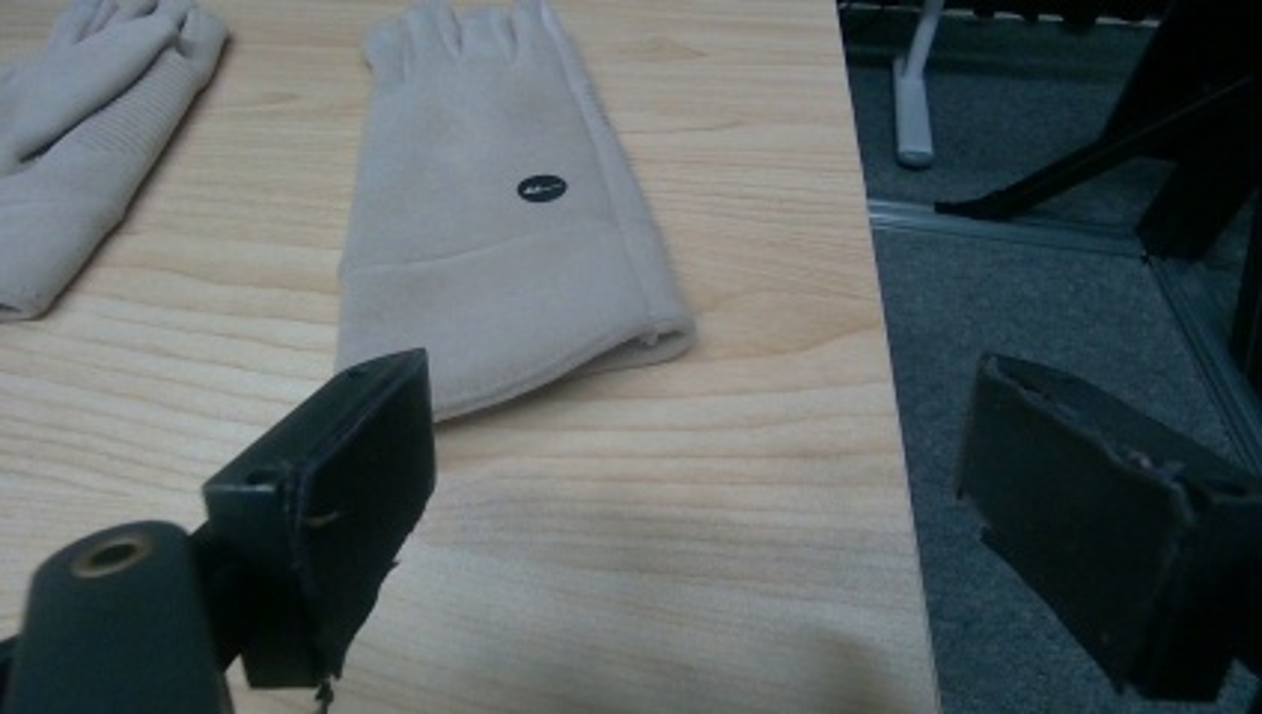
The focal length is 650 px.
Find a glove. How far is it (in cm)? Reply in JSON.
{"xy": [507, 266], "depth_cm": 17.2}
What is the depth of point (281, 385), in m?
0.160
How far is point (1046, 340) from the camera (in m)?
1.061
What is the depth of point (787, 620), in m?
0.117
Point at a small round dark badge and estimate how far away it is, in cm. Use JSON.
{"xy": [540, 188], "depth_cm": 19.3}
